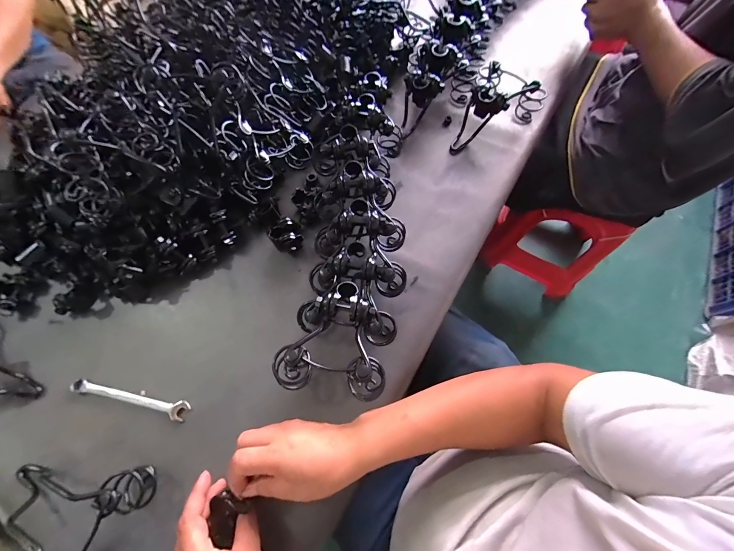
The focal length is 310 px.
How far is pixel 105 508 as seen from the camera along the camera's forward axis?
0.320 metres

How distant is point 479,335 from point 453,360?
0.222ft

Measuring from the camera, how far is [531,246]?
1353mm

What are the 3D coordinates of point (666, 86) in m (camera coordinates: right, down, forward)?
(0.502, -0.316, 0.519)

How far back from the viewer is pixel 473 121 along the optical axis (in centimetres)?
55.1

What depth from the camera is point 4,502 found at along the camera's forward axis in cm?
37.4

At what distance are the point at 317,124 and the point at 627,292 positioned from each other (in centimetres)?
134.9

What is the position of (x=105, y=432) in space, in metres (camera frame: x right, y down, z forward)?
(-0.340, 0.203, 0.402)

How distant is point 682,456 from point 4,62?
1094 mm

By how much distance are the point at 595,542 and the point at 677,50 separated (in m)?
0.702

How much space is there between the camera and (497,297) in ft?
4.027

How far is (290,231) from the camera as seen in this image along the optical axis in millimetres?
475

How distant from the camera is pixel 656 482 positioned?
0.689 feet

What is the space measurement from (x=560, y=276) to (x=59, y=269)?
1.336 m

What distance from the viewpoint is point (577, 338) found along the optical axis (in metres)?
1.262

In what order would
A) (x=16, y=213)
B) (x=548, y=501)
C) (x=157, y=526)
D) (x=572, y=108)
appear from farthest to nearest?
(x=572, y=108), (x=16, y=213), (x=157, y=526), (x=548, y=501)

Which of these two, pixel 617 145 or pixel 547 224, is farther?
pixel 547 224

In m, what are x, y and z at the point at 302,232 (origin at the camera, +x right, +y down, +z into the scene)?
(-0.106, -0.070, 0.508)

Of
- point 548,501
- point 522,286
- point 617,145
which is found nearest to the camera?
point 548,501

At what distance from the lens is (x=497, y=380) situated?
33.8 centimetres

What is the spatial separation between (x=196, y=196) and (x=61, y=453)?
37.6 centimetres

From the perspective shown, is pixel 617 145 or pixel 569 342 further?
pixel 569 342

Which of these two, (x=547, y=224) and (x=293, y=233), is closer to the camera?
(x=293, y=233)
